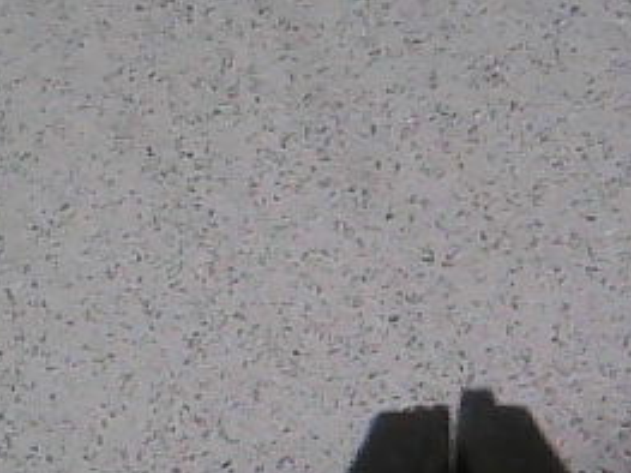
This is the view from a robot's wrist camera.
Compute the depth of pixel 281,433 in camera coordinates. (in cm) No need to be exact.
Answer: about 36 cm
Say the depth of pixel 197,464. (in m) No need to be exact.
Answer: about 0.36 m
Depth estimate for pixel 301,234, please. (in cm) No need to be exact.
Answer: about 38 cm
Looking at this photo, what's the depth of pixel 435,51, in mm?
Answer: about 396 mm
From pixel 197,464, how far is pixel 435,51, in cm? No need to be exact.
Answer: about 15 cm
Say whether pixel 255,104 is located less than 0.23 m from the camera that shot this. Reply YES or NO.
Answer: NO
